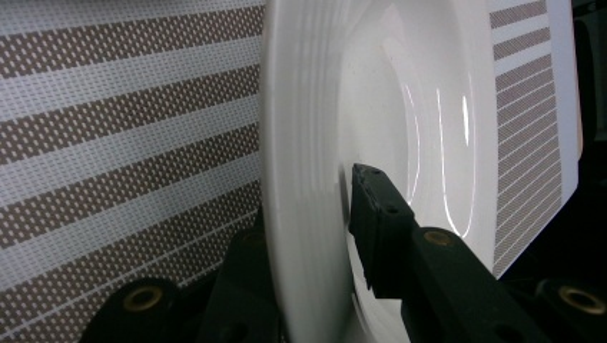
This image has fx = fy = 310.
[request] Which one is farther, camera-wise: pixel (540, 107) or pixel (78, 167)?
[reply] Pixel (540, 107) is farther.
[request] Give me the depth of pixel (380, 147). Report lengths in mm.
[reply] Maybe 154 millimeters.
[request] nearer the camera? pixel (39, 292) or pixel (252, 247)
[reply] Pixel (252, 247) sits closer.
[request] Camera distance of pixel (112, 183)? Report lengths in mm.
[reply] Approximately 101 millimeters.
